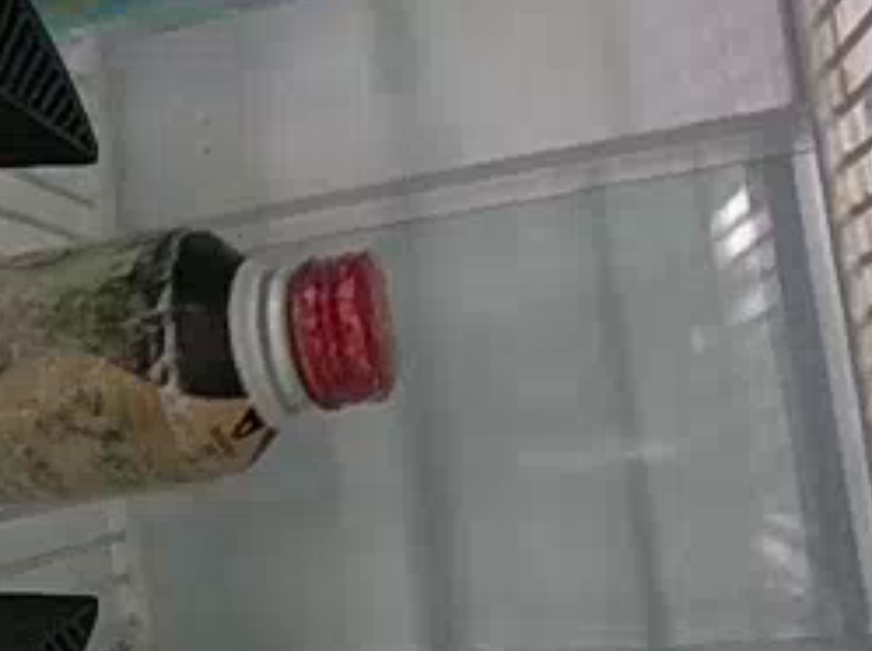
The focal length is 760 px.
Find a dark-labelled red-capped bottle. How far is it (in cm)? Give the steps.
Position in the image: (99, 369)
Edge pixels: (114, 241), (152, 486)
Size in the image = √((152 − 114)² + (486 − 241)²) = 248 px
Physical size ≈ 6.1 cm
Depth = focal length × physical size ÷ size in the image = 760 × 6.1 ÷ 248 = 18.7 cm
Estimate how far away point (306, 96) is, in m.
0.307
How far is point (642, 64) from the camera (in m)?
0.278
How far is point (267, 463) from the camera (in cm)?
31.7
